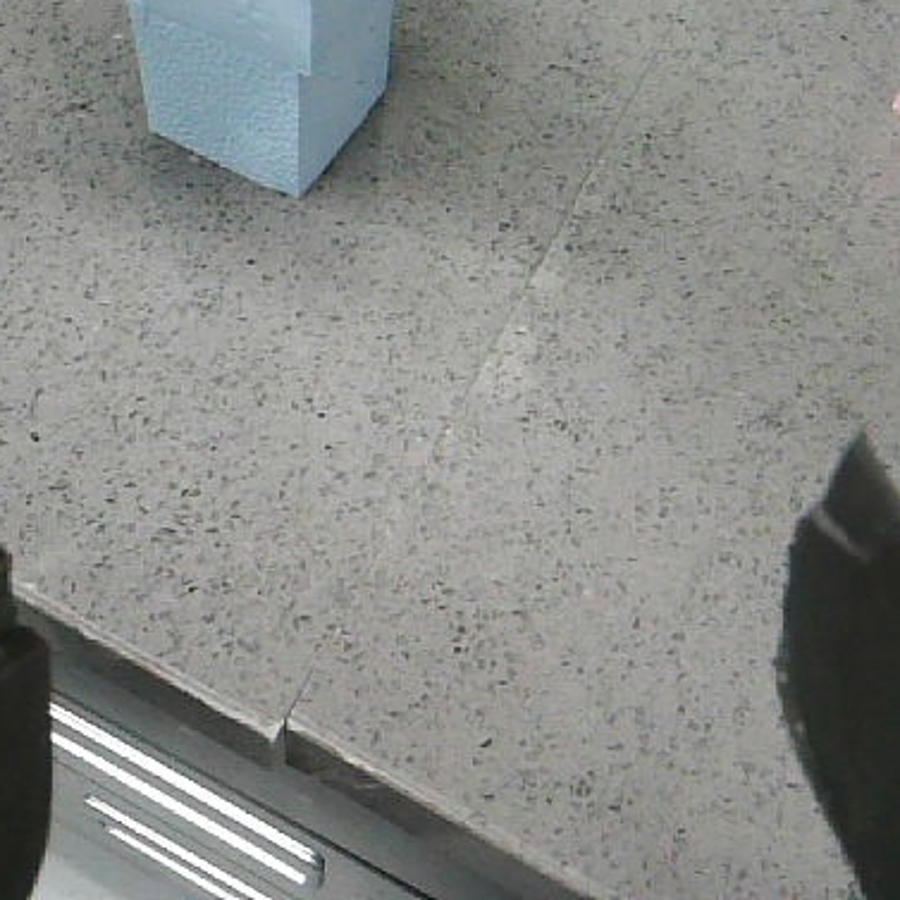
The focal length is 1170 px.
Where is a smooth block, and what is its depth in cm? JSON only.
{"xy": [275, 122], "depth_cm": 36.3}
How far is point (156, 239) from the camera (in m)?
0.377
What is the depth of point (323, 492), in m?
0.330
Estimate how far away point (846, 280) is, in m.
0.384
